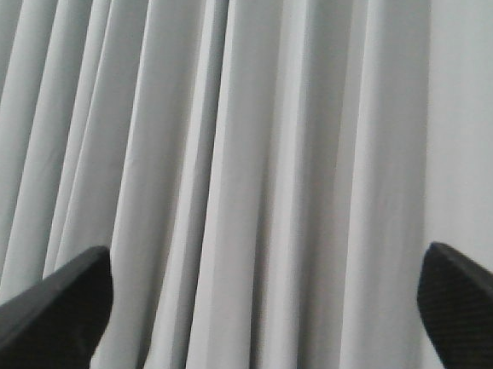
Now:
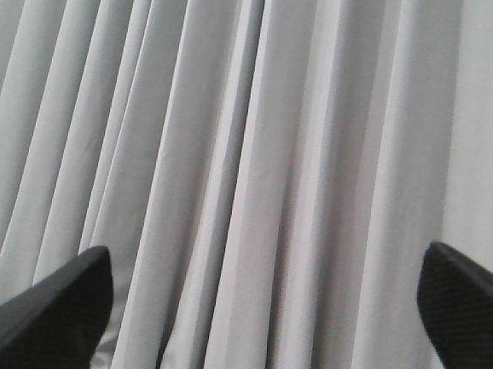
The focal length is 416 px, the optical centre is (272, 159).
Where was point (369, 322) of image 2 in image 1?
[354, 325]
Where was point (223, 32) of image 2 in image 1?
[188, 33]
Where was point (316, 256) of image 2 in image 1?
[295, 259]
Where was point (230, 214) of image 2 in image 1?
[204, 221]
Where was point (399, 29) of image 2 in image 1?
[368, 21]
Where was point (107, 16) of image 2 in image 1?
[65, 21]
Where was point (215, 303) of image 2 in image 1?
[192, 317]
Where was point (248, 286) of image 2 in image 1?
[226, 296]
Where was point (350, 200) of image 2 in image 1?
[328, 199]
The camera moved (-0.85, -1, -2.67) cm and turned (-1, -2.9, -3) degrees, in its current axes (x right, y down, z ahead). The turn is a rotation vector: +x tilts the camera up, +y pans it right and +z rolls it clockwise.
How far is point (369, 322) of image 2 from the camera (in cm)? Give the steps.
In image 1: (354, 325)
Lens distortion: small
Corrected for the turn = (354, 325) rotated by (1, 2.9, 3) degrees = (367, 323)
Disparity in x = 367 - 369 = -2 px, too small to triangulate
Depth by eye ~ 60.2 cm
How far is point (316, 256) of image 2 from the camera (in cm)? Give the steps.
In image 1: (295, 259)
Lens distortion: small
Corrected for the turn = (295, 259) rotated by (1, 2.9, 3) degrees = (311, 253)
Disparity in x = 311 - 316 = -5 px, too small to triangulate
Depth by eye ~ 64.5 cm
